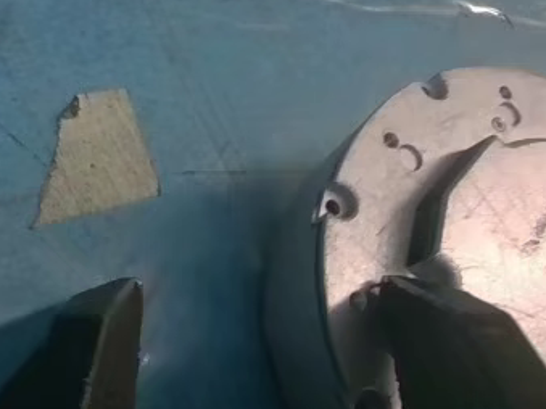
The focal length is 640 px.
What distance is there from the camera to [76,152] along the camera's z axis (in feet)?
0.391

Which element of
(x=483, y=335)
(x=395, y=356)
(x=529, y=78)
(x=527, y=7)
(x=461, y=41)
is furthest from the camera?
(x=527, y=7)

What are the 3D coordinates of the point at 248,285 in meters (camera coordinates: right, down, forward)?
(-0.005, 0.017, 0.132)

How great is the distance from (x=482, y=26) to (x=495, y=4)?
2.6 cm

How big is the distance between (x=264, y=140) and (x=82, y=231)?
0.186ft

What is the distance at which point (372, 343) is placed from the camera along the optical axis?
0.363 feet

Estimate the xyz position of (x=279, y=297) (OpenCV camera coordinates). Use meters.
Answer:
(0.001, 0.019, 0.128)

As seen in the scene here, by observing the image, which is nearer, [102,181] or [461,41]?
[102,181]

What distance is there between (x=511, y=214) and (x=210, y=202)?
0.058 metres

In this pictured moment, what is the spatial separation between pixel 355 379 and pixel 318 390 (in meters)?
0.011

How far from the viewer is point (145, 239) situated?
0.121 meters

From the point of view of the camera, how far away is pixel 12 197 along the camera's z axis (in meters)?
0.106

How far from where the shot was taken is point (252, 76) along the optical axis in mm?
162

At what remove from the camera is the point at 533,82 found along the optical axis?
14.4cm

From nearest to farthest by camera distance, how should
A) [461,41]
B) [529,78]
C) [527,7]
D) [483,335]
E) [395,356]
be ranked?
[483,335] → [395,356] → [529,78] → [461,41] → [527,7]

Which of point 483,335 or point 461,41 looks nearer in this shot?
point 483,335

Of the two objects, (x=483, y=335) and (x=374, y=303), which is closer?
(x=483, y=335)

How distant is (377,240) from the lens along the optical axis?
118 mm

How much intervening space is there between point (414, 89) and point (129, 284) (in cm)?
6.6

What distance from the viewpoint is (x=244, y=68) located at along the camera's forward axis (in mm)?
161

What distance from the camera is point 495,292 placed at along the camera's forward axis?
11.7 cm

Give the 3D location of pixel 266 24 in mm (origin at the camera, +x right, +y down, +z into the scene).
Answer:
(-2, -47, 175)

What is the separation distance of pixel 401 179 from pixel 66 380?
77 mm
